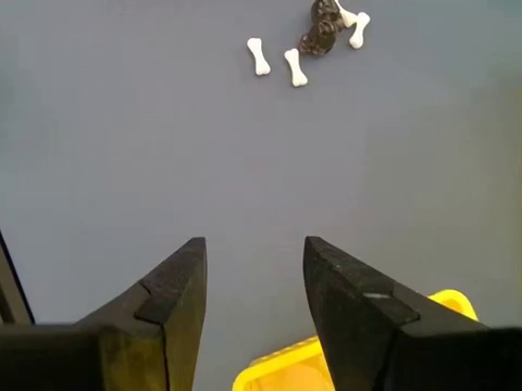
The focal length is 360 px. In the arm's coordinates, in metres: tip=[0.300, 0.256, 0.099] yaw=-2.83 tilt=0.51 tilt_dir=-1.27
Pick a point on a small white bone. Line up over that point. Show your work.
Small white bone: at (299, 80)
Going straight down, the gripper lands at: (242, 253)
Offset right in the picture ≈ 0.037 m
Offset up in the picture ≈ 0.110 m
Picture right, in the arm's axes = (cos(yaw), sin(yaw)) = (cos(-2.83), sin(-2.83)) = (-0.952, -0.307)
Picture up, in the arm's axes = (-sin(yaw), cos(yaw)) = (0.307, -0.952)
Move = offset right * picture right + offset up * picture up = 0.037 * (-0.952, -0.307) + 0.110 * (0.307, -0.952) = (-0.001, -0.116) m
New position = tip + move = (0.300, 0.256) + (-0.001, -0.116) = (0.299, 0.140) m
Distance to move = sqrt((-0.001)^2 + (-0.116)^2) = 0.116 m
Lined up before the move (within 0.02 m)? 0.116 >= 0.02, so no
